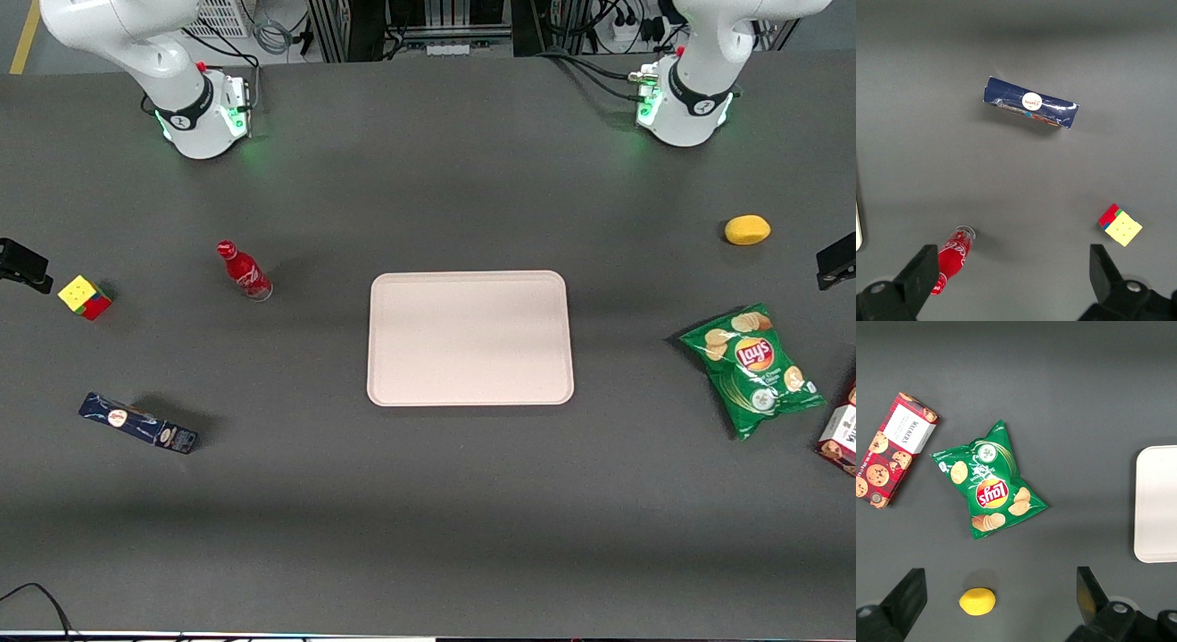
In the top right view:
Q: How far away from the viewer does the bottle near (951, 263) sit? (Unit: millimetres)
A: about 459 millimetres
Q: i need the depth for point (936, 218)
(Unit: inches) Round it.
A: about 23 inches
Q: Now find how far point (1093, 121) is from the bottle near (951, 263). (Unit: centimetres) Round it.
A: about 40 centimetres
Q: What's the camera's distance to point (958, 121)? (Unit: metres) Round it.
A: about 0.55 metres
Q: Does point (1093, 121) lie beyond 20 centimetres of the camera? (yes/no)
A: yes
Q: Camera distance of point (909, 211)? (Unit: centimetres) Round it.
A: about 58 centimetres
